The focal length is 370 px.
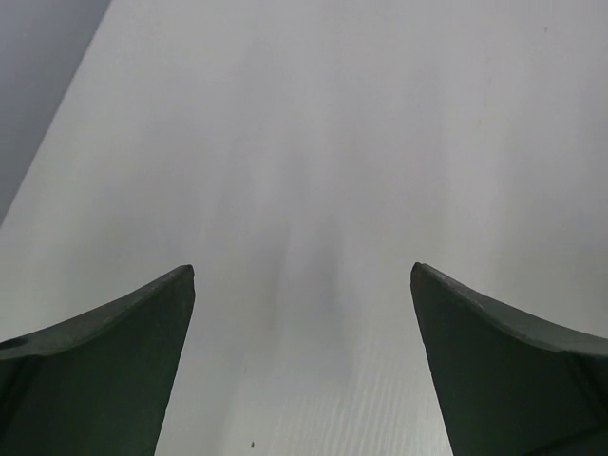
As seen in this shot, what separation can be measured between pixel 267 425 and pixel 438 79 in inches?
9.98

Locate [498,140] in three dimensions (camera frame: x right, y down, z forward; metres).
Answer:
(0.130, -0.062, 0.250)

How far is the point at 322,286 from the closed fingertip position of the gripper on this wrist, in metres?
0.074

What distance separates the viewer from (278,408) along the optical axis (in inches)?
7.90

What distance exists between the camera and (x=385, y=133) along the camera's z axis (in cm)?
25.4

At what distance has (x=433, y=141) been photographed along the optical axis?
0.823 ft

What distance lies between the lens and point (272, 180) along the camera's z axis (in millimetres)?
244

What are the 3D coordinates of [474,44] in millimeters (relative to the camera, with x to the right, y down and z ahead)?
(126, -141, 277)

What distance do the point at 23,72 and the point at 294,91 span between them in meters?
0.201

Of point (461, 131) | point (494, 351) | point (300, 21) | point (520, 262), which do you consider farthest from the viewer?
point (300, 21)

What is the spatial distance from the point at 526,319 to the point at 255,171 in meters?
0.189

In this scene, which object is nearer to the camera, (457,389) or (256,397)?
(457,389)

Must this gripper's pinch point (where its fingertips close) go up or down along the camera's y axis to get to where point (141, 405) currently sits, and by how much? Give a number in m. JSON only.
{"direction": "down", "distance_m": 0.031}

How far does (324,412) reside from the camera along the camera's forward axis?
0.200 meters

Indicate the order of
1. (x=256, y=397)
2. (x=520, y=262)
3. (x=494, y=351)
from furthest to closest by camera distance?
1. (x=520, y=262)
2. (x=256, y=397)
3. (x=494, y=351)

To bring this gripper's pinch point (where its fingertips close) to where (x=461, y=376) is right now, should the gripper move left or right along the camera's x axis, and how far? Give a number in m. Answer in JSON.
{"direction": "right", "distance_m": 0.045}

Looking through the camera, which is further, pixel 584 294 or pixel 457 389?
pixel 584 294

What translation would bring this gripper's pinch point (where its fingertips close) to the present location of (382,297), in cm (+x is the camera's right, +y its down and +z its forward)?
(4.6, 2.2, 6.9)

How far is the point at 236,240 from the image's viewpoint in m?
0.231

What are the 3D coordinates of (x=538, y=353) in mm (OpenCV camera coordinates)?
(44, 23, 70)

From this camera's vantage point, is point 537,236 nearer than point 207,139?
Yes

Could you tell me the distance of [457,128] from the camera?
0.254 meters

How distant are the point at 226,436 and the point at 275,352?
0.163 ft

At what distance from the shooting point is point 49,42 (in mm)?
285

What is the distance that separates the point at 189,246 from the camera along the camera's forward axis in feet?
0.757

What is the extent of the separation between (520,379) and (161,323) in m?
0.098

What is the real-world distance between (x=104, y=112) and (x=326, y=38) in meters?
0.173
